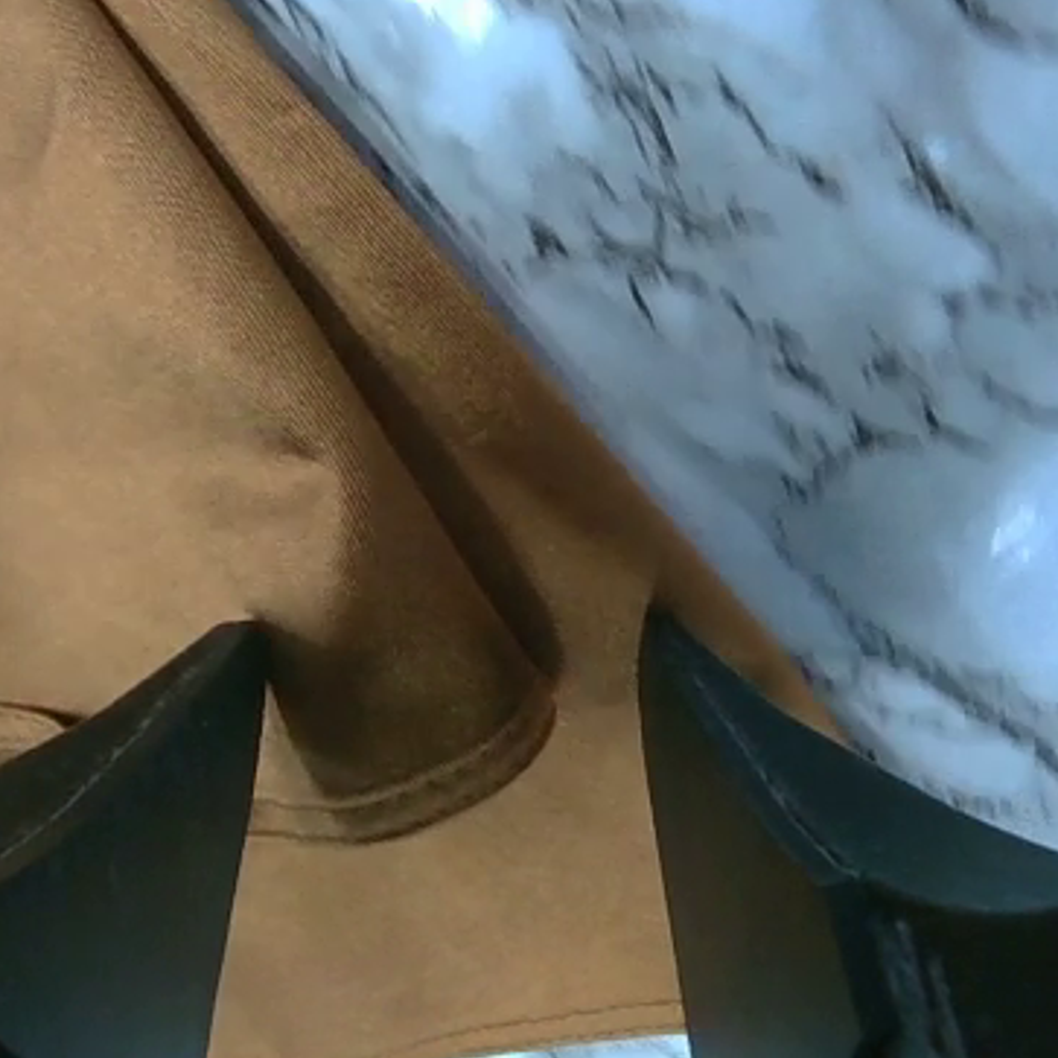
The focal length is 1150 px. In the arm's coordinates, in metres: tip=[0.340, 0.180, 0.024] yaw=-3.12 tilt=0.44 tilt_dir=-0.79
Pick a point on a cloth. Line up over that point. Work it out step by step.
Cloth: pixel (4, 348)
Where the gripper would land: (448, 649)
Offset right in the image ≈ -0.063 m
Offset up in the image ≈ 0.031 m
Image right, in the arm's axes = (cos(yaw), sin(yaw)) = (cos(-3.12), sin(-3.12)) = (-1.000, -0.022)
Image up, in the arm's axes = (-sin(yaw), cos(yaw)) = (0.022, -1.000)
Move = offset right × image right + offset up × image up = -0.063 × (-1.000, -0.022) + 0.031 × (0.022, -1.000) = (0.064, -0.030) m
New position = tip + move = (0.340, 0.180) + (0.064, -0.030) = (0.404, 0.150) m
Distance to move = √(0.064² + (-0.030)²) = 0.071 m
Lined up before moving (within 0.02 m)? 0.071 ≥ 0.02, so no
